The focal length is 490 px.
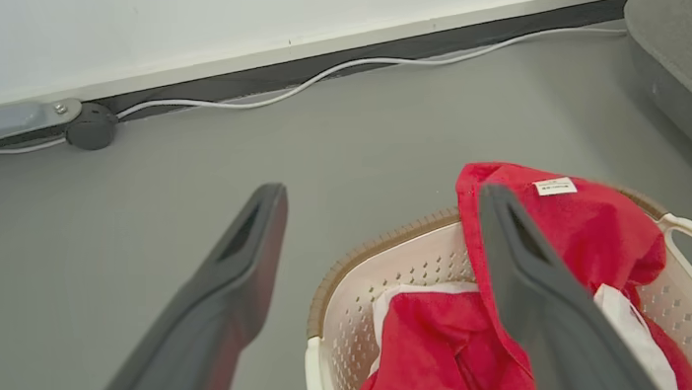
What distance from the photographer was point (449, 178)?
1.738 feet

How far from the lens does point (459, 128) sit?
57.2 centimetres

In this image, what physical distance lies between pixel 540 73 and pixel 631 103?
0.117 metres

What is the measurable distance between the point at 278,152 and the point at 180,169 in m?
0.113

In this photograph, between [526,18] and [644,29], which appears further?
[526,18]

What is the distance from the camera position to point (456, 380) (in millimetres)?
337

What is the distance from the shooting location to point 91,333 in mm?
451

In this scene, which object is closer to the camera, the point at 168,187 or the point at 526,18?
the point at 168,187

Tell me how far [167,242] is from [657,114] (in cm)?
59.0

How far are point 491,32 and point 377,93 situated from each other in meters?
0.189

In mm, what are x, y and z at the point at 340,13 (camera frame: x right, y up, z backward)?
(-6, 225, -585)

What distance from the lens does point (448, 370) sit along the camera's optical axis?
33.9 centimetres

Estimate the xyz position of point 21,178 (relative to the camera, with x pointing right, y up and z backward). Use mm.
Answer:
(-378, 20, -564)

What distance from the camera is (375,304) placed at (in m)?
0.363

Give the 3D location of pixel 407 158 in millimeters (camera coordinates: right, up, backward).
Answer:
(72, 42, -551)

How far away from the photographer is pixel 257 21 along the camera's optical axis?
566mm

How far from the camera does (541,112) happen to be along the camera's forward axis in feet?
1.904

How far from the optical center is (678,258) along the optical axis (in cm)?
33.2

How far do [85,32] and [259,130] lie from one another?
0.708ft

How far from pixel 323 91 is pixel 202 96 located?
0.153 m

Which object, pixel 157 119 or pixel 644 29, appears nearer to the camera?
pixel 644 29
